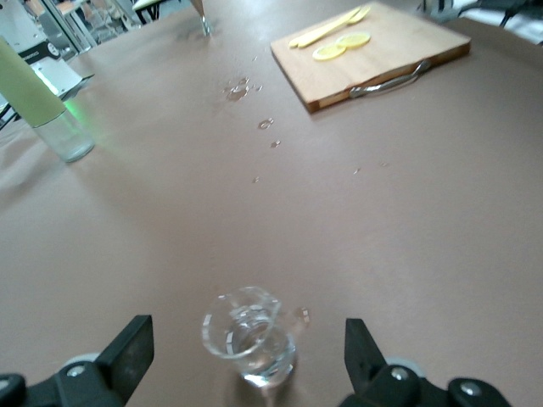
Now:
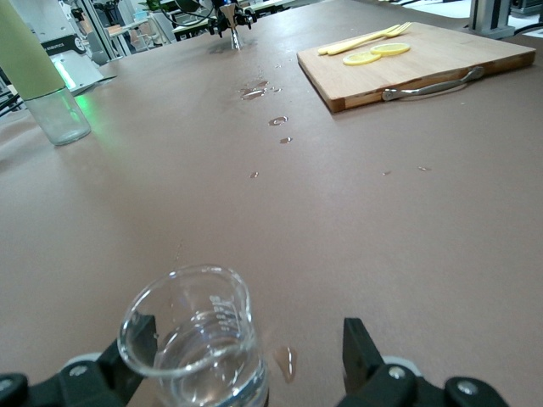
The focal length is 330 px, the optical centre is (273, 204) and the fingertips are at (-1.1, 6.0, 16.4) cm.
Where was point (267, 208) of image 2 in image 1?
[271, 209]
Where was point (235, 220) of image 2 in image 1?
[249, 222]
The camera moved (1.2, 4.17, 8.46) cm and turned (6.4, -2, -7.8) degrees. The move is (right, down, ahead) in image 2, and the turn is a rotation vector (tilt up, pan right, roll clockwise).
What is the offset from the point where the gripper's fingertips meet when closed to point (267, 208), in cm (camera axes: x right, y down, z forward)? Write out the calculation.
Match in image 1: (271, 209)
Lens distortion: small
Without the rotation = (271, 209) rotated by (-6.4, 2, 7.8) degrees = (279, 246)
Disparity in y = 246 − 208 = 38 px
Pixels from centre = 246 − 204 = 42 px
Depth = (focal length × move down − pixels from centre × move ahead) ÷ disparity = (330 × 4.17 − 42 × 8.46) ÷ 38 = (1376.1 − 355.32) ÷ 38 = 1020.78 ÷ 38 = 26.9 cm
Right of the camera = (x − centre x) × depth ÷ focal length = (267 − 273) × 26.9 ÷ 330 = -0.5 cm
Down from the camera = (y − centre y) × depth ÷ focal length = (208 − 204) × 26.9 ÷ 330 = 0.3 cm
From the fingertips = (right, down, depth) − fingertips = (-0.5, 0.3, 26.9) − (-1.1, 6.0, 16.4) = (0.6, -5.7, 10.5) cm
Between the fingers? no
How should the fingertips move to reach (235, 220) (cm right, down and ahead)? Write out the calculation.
Match in image 1: (249, 222)
Lens distortion: small
Without the rotation = (249, 222) rotated by (-6.4, 2, 7.8) degrees = (256, 256)
Disparity in y = 256 − 220 = 36 px
Pixels from centre = 256 − 204 = 52 px
Depth = (focal length × move down − pixels from centre × move ahead) ÷ disparity = (330 × 4.17 − 52 × 8.46) ÷ 36 = (1376.1 − 439.92) ÷ 36 = 936.18 ÷ 36 = 26.0 cm
Right of the camera = (x − centre x) × depth ÷ focal length = (235 − 273) × 26.0 ÷ 330 = -3.0 cm
Down from the camera = (y − centre y) × depth ÷ focal length = (220 − 204) × 26.0 ÷ 330 = 1.3 cm
From the fingertips = (right, down, depth) − fingertips = (-3.0, 1.3, 26.0) − (-1.1, 6.0, 16.4) = (-1.9, -4.7, 9.6) cm
Between the fingers? no
